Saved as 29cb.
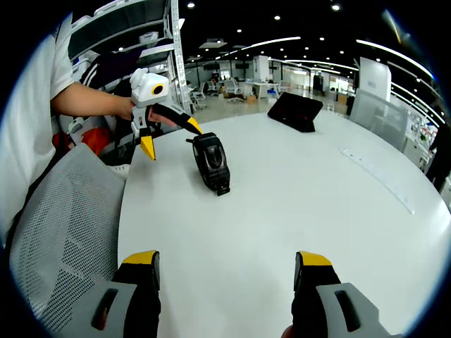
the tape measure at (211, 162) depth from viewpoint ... 9.1 inches
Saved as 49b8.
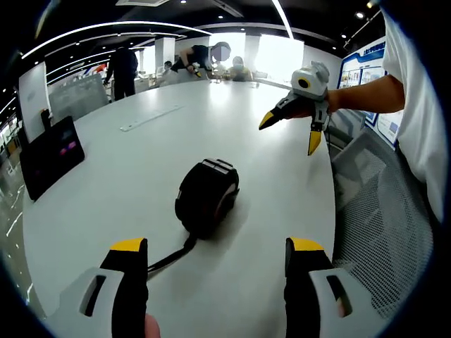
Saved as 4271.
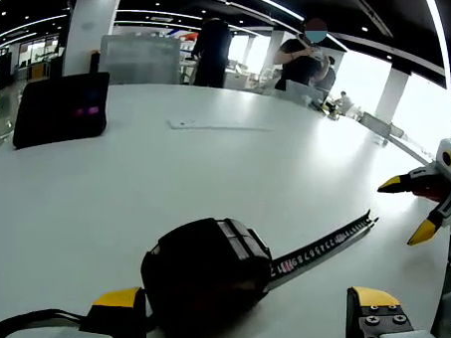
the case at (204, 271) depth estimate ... 3.8 inches
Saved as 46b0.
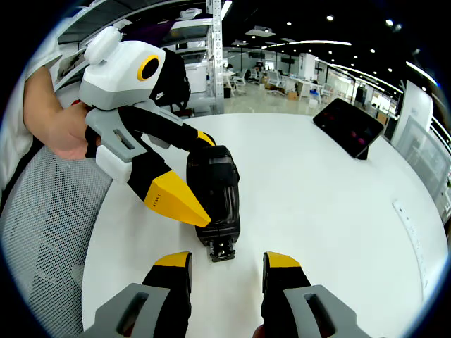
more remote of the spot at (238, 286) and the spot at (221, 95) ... the spot at (221, 95)
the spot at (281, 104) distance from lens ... 114.9 inches
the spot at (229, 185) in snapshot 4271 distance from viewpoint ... 12.5 inches
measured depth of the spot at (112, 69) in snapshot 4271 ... 34.0 inches
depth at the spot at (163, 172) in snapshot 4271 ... 12.4 inches
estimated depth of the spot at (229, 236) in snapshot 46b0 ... 5.2 inches
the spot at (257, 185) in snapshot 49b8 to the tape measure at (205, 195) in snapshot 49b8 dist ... 5.9 inches
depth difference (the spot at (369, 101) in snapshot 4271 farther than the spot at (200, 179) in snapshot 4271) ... 158.3 inches
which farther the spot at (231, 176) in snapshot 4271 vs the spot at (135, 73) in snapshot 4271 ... the spot at (135, 73) in snapshot 4271
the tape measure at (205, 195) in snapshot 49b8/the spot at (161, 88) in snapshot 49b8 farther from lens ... the spot at (161, 88) in snapshot 49b8
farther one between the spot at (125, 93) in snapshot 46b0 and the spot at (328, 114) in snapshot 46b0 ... the spot at (328, 114) in snapshot 46b0
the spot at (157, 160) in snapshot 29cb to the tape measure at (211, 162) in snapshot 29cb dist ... 8.5 inches
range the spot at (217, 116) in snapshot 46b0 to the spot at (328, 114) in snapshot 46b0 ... 14.8 inches
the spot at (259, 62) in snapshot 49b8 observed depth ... 161.4 inches
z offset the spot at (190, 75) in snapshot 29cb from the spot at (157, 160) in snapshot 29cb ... 161.6 inches
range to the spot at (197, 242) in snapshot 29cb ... 7.3 inches
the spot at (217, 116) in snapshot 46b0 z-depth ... 17.4 inches
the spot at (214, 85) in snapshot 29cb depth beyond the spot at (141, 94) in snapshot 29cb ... 175.3 inches
